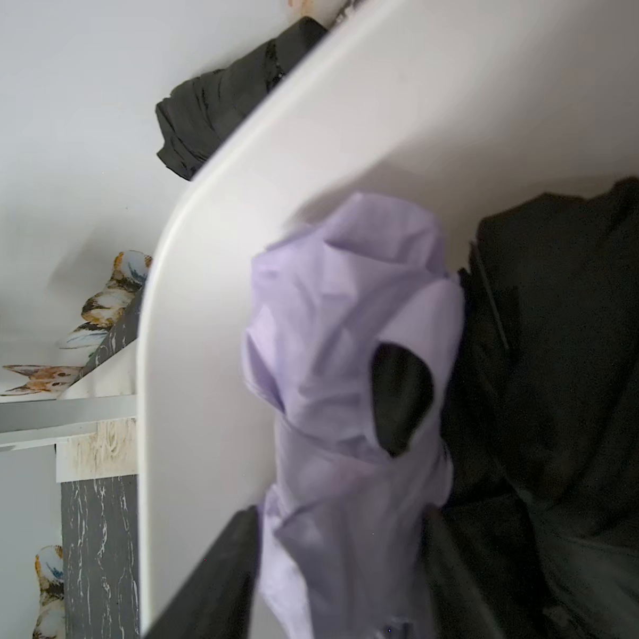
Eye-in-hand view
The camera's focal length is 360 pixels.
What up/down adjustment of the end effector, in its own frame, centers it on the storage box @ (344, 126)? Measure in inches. 3.5 up
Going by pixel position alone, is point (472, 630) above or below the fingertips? below
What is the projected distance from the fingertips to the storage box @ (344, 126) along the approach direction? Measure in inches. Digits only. 1.2
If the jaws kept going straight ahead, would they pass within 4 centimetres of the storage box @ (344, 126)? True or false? false
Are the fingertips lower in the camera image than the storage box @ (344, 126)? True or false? true
